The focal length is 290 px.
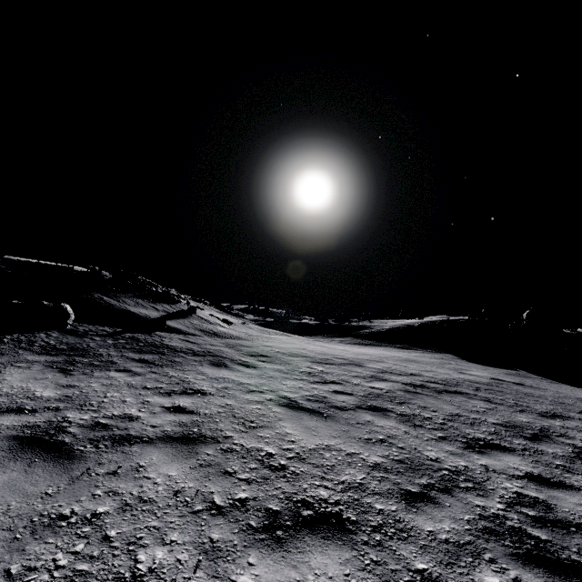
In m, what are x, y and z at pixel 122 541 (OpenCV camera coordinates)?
(-1.40, 2.09, 2.42)

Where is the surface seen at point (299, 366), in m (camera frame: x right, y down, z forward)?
(0.32, 2.78, 10.80)

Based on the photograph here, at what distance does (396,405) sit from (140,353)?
25.6ft

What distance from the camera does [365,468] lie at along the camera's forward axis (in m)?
4.00

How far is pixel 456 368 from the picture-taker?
1348 cm

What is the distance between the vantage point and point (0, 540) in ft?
7.55

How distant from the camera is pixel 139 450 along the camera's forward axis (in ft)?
12.5

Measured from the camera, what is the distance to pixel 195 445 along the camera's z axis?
410 centimetres

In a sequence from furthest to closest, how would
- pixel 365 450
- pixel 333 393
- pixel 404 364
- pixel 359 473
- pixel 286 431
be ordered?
1. pixel 404 364
2. pixel 333 393
3. pixel 286 431
4. pixel 365 450
5. pixel 359 473

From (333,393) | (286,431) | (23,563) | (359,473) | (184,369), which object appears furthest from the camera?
(184,369)

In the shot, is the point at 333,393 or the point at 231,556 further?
the point at 333,393

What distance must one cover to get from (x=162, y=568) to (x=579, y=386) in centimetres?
1693

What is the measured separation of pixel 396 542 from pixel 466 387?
859 centimetres

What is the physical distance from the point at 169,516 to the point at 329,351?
13.3m

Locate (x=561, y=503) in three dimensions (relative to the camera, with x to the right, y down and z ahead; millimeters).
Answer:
(3459, 2715, 3721)

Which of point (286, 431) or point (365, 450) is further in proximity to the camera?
point (286, 431)

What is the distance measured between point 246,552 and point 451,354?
18834 millimetres

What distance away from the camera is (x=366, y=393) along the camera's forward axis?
25.6 feet

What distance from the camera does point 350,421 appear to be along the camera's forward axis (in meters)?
5.67

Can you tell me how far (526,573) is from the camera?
2574 mm

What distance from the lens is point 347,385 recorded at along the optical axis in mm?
8508

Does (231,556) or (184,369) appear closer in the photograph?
(231,556)

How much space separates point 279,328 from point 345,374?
19717 millimetres
